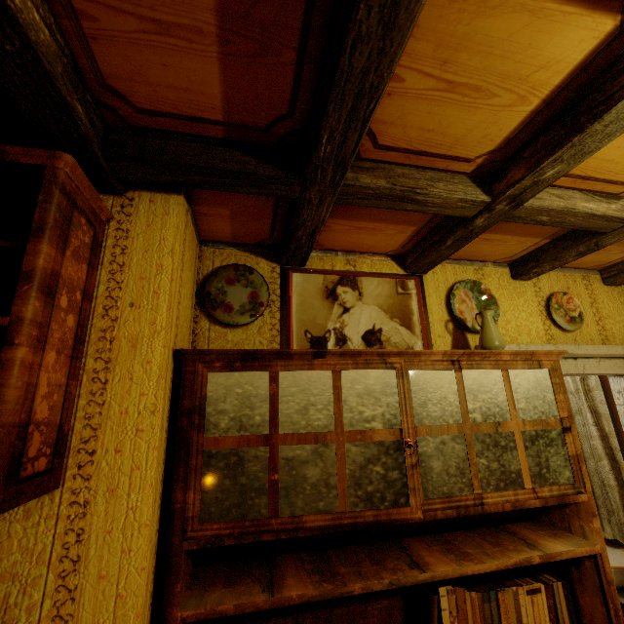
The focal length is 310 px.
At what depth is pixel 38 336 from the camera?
0.82m

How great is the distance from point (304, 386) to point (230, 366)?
1.00 feet

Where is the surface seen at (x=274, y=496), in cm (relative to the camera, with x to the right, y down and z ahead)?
(-14, 67, 113)

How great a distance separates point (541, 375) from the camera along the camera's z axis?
1545 millimetres

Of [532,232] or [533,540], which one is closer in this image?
[533,540]

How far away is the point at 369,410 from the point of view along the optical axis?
4.14 ft

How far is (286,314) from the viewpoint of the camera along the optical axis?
182 cm

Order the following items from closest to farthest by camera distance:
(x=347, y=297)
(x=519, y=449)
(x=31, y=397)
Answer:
(x=31, y=397) → (x=519, y=449) → (x=347, y=297)

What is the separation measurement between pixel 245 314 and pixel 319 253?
2.04 feet

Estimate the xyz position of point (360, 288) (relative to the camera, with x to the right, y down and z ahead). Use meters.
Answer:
(0.31, -0.15, 1.97)

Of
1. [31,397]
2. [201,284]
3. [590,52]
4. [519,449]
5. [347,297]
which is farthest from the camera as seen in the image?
[347,297]

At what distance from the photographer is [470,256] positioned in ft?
7.11

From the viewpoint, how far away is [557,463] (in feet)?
4.69

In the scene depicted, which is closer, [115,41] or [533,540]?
[115,41]

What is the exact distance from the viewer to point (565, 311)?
7.45ft

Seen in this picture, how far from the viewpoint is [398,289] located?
2.03m

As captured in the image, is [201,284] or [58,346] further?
[201,284]

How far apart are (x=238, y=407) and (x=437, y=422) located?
855 mm

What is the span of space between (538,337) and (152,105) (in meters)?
2.54

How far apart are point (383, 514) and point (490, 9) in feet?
5.14

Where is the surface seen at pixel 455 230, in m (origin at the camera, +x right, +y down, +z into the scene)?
(0.74, -0.42, 1.60)

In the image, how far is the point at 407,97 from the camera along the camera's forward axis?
101 cm

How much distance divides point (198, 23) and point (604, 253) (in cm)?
272
